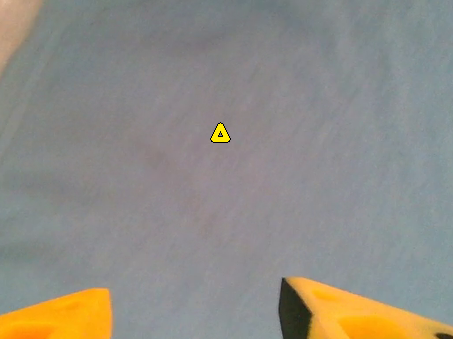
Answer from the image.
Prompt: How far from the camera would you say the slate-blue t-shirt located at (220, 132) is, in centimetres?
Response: 21.2

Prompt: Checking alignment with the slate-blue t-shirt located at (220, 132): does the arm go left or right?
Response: right

